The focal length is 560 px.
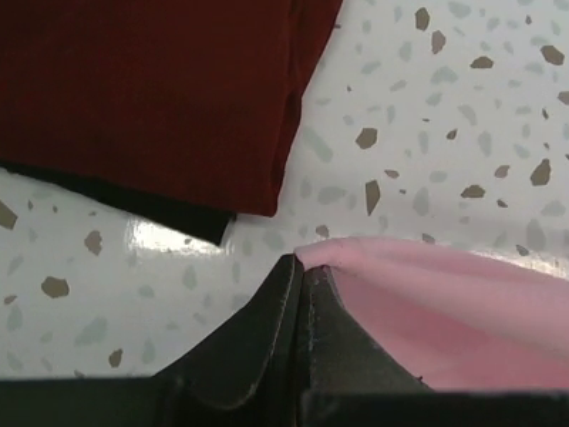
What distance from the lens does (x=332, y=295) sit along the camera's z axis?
111 mm

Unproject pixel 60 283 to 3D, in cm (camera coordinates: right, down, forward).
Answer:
(-15.4, 4.8, 40.2)

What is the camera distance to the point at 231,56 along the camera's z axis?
358 mm

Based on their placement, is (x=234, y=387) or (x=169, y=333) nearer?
(x=234, y=387)

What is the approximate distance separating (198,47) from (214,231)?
0.411 ft

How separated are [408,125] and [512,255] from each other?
126 mm

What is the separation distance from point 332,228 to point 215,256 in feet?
0.284

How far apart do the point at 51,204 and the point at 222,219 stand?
12.4 centimetres

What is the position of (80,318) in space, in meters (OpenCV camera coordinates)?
(-0.139, 0.071, 0.399)

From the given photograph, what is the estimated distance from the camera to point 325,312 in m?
0.103

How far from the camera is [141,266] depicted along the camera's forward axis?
15.93 inches

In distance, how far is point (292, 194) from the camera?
41.3cm

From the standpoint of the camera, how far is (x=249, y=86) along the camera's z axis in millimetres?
355

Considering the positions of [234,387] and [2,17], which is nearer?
[234,387]

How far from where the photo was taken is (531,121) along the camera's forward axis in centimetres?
42.3

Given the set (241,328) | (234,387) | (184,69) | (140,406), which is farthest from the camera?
(184,69)

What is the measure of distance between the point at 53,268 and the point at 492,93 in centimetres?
35.4

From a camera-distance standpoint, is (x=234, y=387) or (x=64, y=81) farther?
(x=64, y=81)

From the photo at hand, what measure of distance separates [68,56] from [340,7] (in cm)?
20.7

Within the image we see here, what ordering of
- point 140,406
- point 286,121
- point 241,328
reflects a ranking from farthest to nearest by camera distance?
point 286,121 > point 241,328 > point 140,406

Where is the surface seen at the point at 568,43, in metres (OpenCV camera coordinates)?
(0.237, -0.141, 0.433)

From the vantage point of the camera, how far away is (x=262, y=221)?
1.345 ft

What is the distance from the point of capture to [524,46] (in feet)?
1.419
